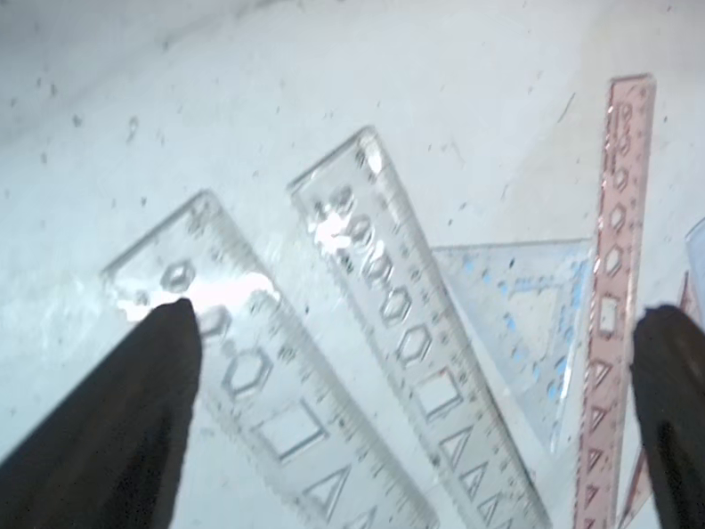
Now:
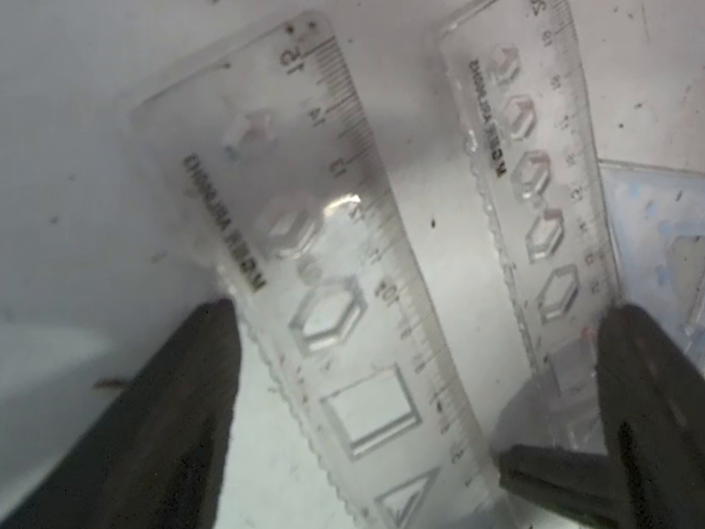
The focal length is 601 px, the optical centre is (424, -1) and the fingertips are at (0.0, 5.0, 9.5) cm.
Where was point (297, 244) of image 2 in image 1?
[220, 333]
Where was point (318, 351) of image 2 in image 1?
[243, 398]
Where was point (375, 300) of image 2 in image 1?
[278, 360]
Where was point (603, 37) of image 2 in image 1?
[422, 167]
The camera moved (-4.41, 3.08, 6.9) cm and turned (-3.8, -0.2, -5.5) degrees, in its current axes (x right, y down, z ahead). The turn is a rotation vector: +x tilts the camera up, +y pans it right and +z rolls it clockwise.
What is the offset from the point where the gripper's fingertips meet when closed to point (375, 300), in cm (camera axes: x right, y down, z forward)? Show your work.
Match in image 1: (278, 360)
Lens distortion: small
With the camera's turn undone = (278, 360) rotated by (3.8, 0.2, 5.5) degrees = (255, 293)
Shift in x = 255 - 375 = -120 px
Pixels from centre = 255 - 424 = -169 px
Depth = (focal length * move right - pixels from centre * move ahead) / shift = (601 * (-4.41) - (-169) * 6.9) / (-120) = (-2650.41 - (-1166.1)) / (-120) = -1484.31 / (-120) = 12.4 cm
Right of the camera: about -1.0 cm
Down from the camera: about 5.8 cm
Offset = (right, down, depth) - fingertips = (-1.0, 5.8, 12.4) - (0.0, 5.0, 9.5) = (-1.0, 0.8, 2.9) cm
Would the fingertips close on that exact spot? no
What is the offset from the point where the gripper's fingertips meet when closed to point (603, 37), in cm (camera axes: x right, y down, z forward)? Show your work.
Match in image 1: (422, 167)
Lens distortion: small
With the camera's turn undone = (422, 167) rotated by (3.8, 0.2, 5.5) degrees = (410, 124)
Shift in x = 410 - 603 = -193 px
Pixels from centre = 410 - 424 = -14 px
Depth = (focal length * move right - pixels from centre * move ahead) / shift = (601 * (-4.41) - (-14) * 6.9) / (-193) = (-2650.41 - (-96.6)) / (-193) = -2553.81 / (-193) = 13.2 cm
Right of the camera = (x - centre x) * depth / focal length = (603 - 424) * 13.2 / 601 = 3.9 cm
Down from the camera = (y - centre y) * depth / focal length = (37 - (-1)) * 13.2 / 601 = 0.8 cm
Offset = (right, down, depth) - fingertips = (3.9, 0.8, 13.2) - (0.0, 5.0, 9.5) = (3.9, -4.2, 3.7) cm
Would the fingertips close on that exact spot? no
